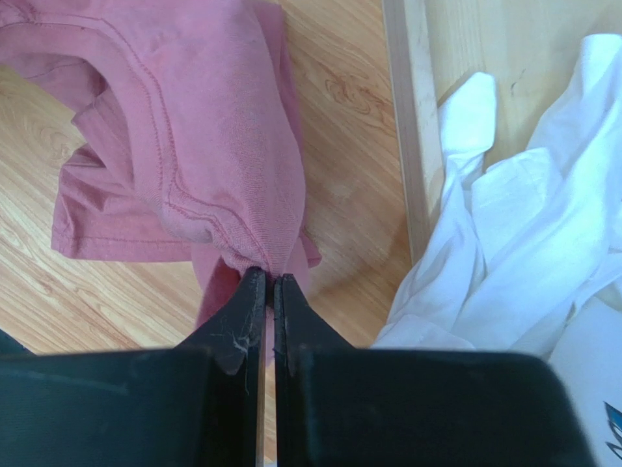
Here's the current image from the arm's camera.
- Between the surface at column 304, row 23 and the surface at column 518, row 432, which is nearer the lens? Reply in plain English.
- I'd say the surface at column 518, row 432.
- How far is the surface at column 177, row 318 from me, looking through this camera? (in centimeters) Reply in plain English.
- The depth is 37.5 cm.
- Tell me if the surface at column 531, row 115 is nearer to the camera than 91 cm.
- yes
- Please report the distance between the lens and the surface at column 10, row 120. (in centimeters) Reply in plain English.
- Somewhere near 34.1 cm.
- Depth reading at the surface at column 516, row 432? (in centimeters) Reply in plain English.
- The depth is 3.2 cm.
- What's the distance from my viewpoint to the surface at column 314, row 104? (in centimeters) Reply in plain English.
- It's roughly 36.7 cm from the lens.
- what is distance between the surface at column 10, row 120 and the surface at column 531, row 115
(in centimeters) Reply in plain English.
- I'd say 45.5 cm.
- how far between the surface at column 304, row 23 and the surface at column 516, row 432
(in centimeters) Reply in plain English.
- About 38.2 cm.
